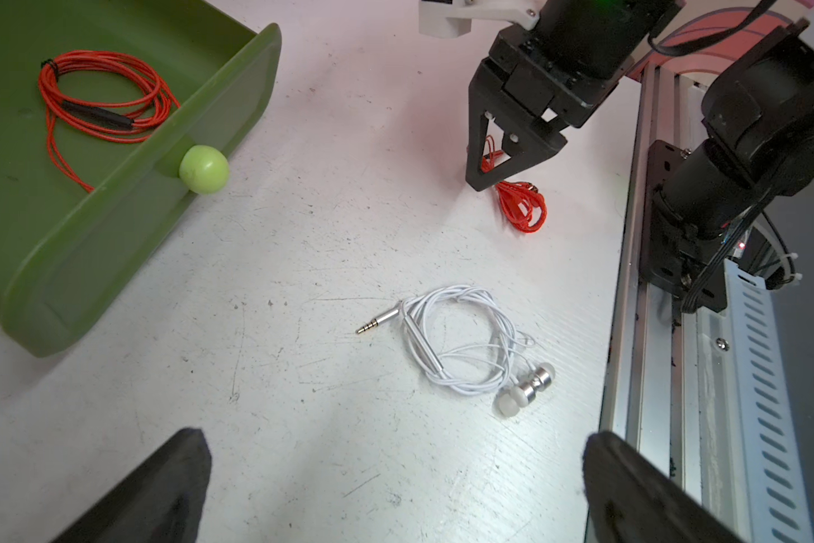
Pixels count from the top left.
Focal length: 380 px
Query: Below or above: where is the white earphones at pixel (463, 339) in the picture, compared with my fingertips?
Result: In the picture, the white earphones at pixel (463, 339) is above the fingertips.
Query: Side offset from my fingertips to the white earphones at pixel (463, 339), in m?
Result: That's 0.040 metres to the right.
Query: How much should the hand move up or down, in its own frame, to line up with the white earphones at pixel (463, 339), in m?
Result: In the tool frame, the vertical correction needed to align with the white earphones at pixel (463, 339) is 0.083 metres down.
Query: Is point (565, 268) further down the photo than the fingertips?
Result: No.
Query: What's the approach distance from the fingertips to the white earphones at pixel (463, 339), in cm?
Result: The white earphones at pixel (463, 339) is 13.6 centimetres ahead.
